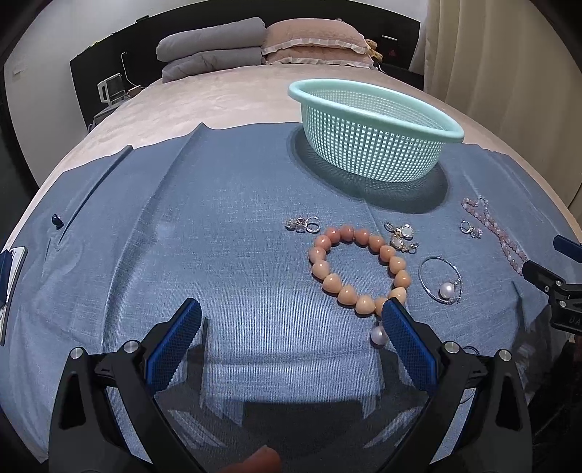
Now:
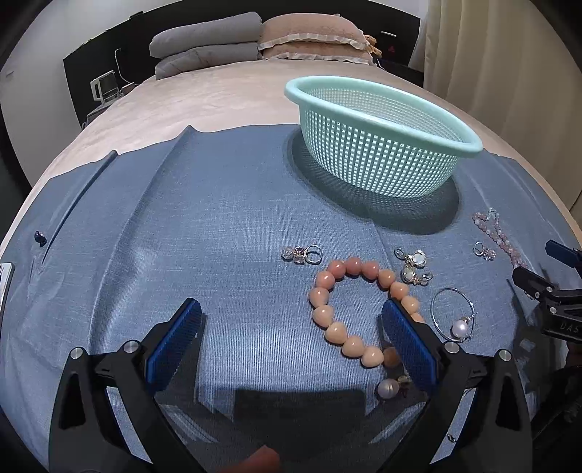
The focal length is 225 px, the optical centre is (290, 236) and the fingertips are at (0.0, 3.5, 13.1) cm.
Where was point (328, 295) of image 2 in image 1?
[325, 255]
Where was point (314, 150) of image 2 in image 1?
[314, 142]
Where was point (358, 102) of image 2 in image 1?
[355, 101]
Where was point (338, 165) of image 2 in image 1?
[336, 154]
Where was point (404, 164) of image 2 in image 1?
[395, 151]
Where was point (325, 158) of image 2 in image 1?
[323, 149]
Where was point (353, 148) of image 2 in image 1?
[351, 139]
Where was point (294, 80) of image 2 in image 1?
[297, 82]
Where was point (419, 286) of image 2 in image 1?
[408, 254]
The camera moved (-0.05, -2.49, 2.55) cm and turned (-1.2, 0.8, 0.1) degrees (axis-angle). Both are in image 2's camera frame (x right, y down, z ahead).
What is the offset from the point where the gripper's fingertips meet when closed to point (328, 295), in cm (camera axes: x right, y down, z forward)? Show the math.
Match in image 1: (325, 255)
Lens distortion: small
With the camera's turn undone = (325, 255) rotated by (1.2, -0.8, -0.1) degrees = (322, 250)
Parallax in y = 250 - 295 = -45 px
Pixels from centre = 250 - 236 = 14 px
Depth = (focal length * move down - pixels from centre * move ahead) / parallax = (225 * (-2.49) - 14 * 2.55) / (-45) = (-560.25 - 35.7) / (-45) = -595.95 / (-45) = 13.2 cm
Right of the camera: about 2.3 cm
Down from the camera: about 3.6 cm
From the fingertips = (right, down, depth) - fingertips = (2.3, 3.6, 13.2) - (0.0, 3.5, 13.1) = (2.3, 0.1, 0.1) cm
Would closing now pinch that exact spot? maybe
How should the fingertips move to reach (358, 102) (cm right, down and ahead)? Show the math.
Match in image 1: (355, 101)
Lens distortion: too large to triangulate
Estimated depth: about 25.6 cm
Right of the camera: about 9.3 cm
Down from the camera: about -18.1 cm
From the fingertips = (right, down, depth) - fingertips = (9.3, -18.1, 25.6) - (0.0, 3.5, 13.1) = (9.3, -21.6, 12.5) cm
Would closing now pinch that exact spot? no
